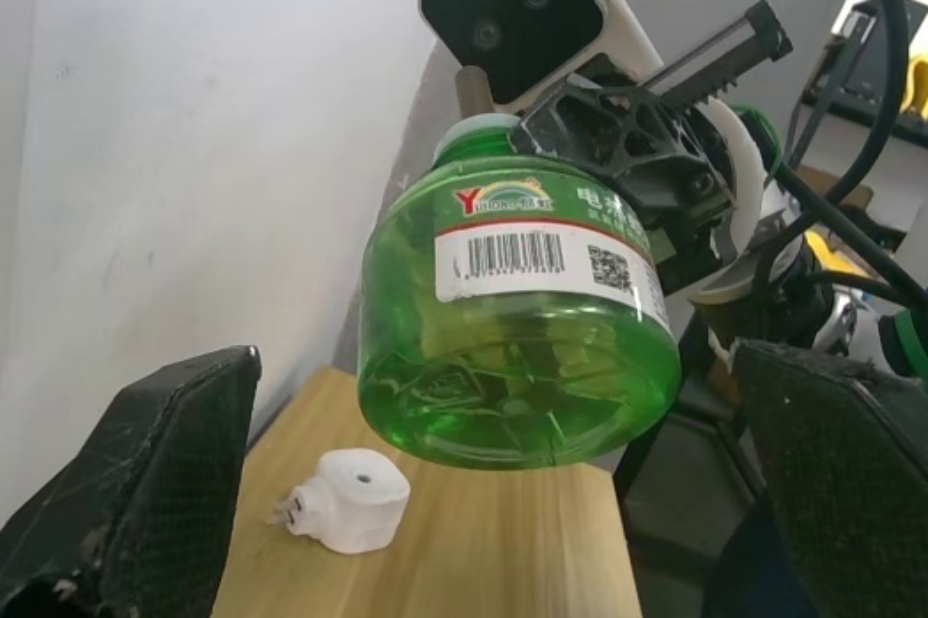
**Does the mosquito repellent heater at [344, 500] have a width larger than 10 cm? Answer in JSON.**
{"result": false}

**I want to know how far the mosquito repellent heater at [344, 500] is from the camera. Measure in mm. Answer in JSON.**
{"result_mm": 423}

